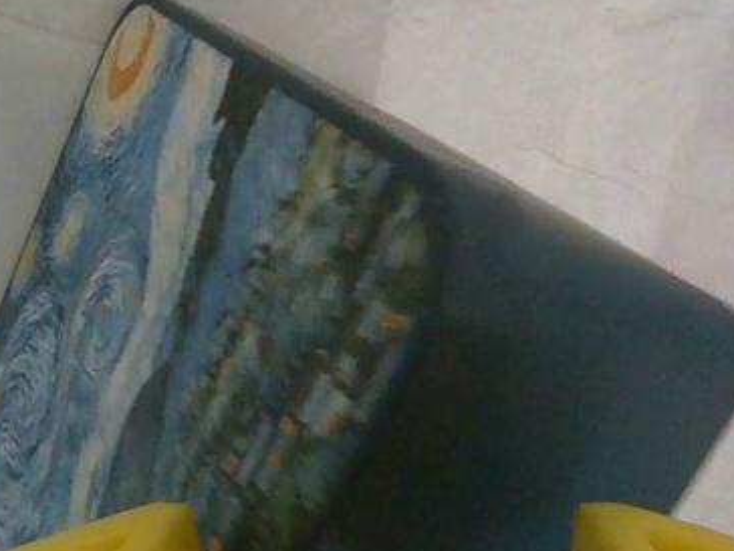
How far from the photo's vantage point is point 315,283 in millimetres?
95

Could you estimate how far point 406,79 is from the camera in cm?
21.7

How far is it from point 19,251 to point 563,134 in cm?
16.7

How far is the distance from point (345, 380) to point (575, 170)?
19.9 cm

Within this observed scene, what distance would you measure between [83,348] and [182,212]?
0.036 metres

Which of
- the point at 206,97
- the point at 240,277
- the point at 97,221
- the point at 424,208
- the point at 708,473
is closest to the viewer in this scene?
the point at 424,208

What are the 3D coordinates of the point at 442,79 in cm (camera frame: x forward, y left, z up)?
(22.3, -2.2, 5.6)

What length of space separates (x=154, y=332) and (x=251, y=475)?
3.7 centimetres

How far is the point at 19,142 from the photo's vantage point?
0.574ft

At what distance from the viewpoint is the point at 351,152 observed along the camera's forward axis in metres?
0.095

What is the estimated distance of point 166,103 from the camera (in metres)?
0.140

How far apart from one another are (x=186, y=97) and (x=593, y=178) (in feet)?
0.581

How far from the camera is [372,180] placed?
3.57 inches

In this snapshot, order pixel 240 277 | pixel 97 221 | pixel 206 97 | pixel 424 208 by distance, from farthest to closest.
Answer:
1. pixel 97 221
2. pixel 206 97
3. pixel 240 277
4. pixel 424 208

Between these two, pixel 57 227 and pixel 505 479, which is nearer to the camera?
pixel 505 479

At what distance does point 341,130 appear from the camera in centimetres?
9.8

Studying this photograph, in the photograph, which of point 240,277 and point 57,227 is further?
point 57,227

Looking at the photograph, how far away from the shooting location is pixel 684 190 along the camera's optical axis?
0.303 m

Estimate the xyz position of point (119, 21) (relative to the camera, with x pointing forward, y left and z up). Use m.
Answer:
(0.172, 0.054, 0.056)

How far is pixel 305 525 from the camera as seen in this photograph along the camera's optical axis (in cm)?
8.7

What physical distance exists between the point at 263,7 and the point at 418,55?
1.90 inches

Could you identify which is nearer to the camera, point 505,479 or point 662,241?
point 505,479

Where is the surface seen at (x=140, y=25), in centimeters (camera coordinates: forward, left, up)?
(16.1, 4.7, 5.1)
